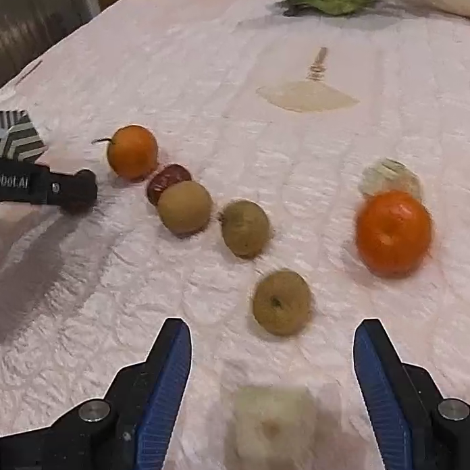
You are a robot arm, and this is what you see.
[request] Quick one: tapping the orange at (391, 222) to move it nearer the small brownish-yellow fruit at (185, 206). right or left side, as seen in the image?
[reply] right
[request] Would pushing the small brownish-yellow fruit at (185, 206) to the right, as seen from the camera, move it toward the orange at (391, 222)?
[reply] yes
